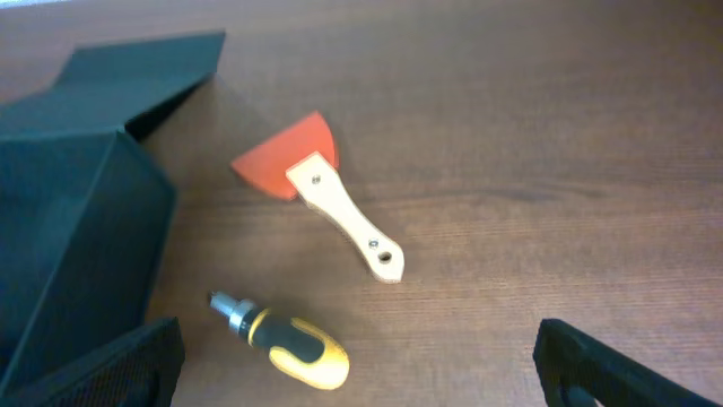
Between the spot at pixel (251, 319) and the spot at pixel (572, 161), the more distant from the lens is the spot at pixel (572, 161).
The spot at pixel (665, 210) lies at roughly 277 millimetres from the camera.
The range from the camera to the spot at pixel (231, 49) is 442 millimetres.
